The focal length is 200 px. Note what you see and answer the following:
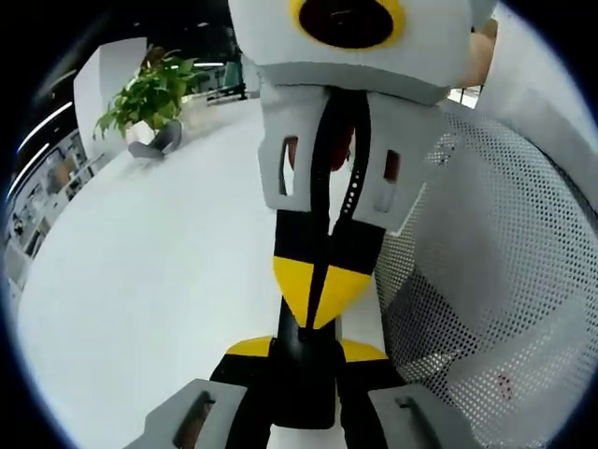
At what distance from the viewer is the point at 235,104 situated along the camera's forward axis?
100.9 centimetres

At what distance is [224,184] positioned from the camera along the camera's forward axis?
26.4 centimetres

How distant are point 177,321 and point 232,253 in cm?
8.3

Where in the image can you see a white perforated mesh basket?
(486, 282)

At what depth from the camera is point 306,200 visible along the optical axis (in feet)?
0.27

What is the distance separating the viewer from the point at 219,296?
147 millimetres

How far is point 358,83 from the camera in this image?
0.06 meters

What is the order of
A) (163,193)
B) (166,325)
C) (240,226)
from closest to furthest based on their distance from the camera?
(166,325) → (240,226) → (163,193)

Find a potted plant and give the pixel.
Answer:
[149, 94]

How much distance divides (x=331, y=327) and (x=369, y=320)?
0.142 ft

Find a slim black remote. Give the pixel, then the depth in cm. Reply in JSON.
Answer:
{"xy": [303, 379], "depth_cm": 8.7}

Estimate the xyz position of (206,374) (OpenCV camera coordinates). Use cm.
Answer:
(-7.4, 9.5, 10.3)

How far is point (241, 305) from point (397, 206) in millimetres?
130

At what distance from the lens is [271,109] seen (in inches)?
2.77

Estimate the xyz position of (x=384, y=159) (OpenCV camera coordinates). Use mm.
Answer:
(30, -33, 71)

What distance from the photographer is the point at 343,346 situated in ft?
0.30

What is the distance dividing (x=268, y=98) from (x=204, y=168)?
308 millimetres

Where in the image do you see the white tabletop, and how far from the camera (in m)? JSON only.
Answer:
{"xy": [149, 272], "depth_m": 0.158}

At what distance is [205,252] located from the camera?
7.05 inches

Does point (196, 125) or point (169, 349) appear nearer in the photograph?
point (169, 349)

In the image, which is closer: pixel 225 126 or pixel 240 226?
pixel 240 226
